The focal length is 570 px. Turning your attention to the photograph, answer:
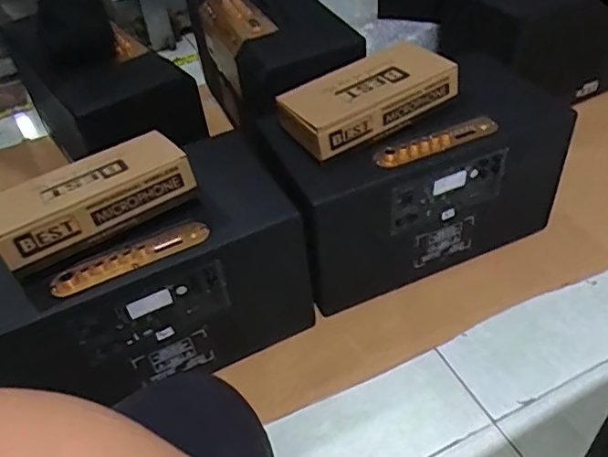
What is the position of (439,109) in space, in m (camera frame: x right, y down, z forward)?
(0.239, -0.210, 1.004)

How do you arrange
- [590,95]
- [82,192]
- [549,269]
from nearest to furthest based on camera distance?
1. [82,192]
2. [549,269]
3. [590,95]

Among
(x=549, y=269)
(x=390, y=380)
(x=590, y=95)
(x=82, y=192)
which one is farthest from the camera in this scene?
(x=590, y=95)

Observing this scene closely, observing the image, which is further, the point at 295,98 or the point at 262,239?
the point at 295,98

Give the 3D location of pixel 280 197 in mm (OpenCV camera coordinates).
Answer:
(-35, -47, 869)

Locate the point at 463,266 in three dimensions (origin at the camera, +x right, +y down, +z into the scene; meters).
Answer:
(0.319, 0.076, 1.143)

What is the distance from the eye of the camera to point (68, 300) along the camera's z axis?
0.794m

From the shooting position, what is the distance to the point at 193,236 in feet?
2.810

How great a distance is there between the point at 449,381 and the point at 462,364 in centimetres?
4.7

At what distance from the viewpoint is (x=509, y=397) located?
93.3cm

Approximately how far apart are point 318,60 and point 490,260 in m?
0.542

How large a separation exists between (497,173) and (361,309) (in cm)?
34.9

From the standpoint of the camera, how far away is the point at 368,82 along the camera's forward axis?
3.162 ft

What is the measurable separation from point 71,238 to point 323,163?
1.327 feet

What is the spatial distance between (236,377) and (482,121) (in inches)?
24.05

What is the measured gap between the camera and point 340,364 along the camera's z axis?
993 millimetres

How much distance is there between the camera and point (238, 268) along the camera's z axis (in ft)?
2.847

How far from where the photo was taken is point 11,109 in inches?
77.37

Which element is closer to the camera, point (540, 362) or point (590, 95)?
point (540, 362)

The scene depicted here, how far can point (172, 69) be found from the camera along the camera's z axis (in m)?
1.092

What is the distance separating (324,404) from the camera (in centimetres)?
94.4

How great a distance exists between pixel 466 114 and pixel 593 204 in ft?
1.299

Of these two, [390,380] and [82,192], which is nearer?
[82,192]
